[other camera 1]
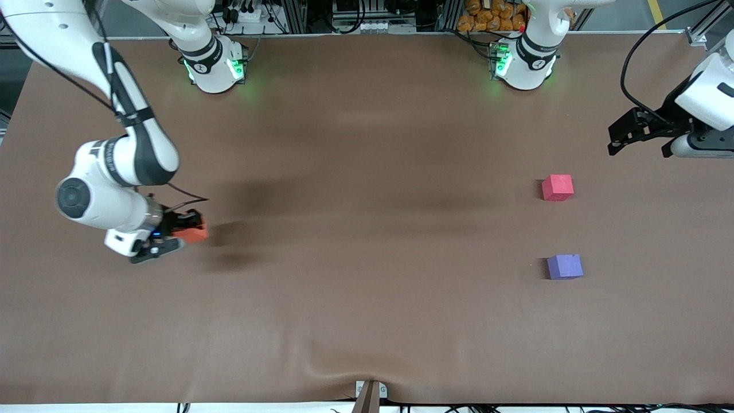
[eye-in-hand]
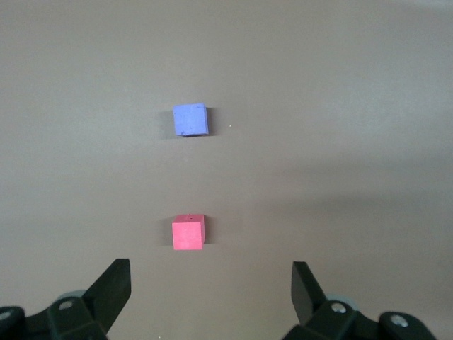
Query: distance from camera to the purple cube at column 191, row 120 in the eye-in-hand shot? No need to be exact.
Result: about 21 inches
